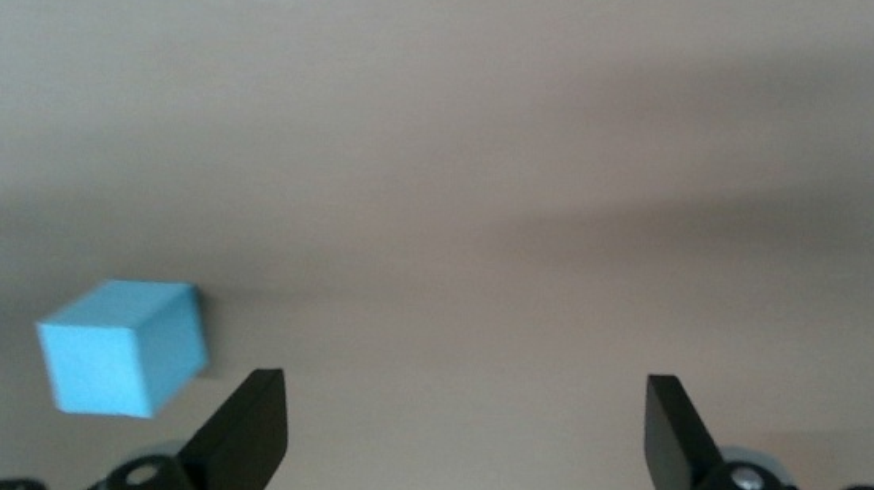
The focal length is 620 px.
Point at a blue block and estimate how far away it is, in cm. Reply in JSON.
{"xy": [121, 349], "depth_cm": 36.2}
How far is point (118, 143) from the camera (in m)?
0.388
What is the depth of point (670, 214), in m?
0.364
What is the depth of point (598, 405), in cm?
40.2
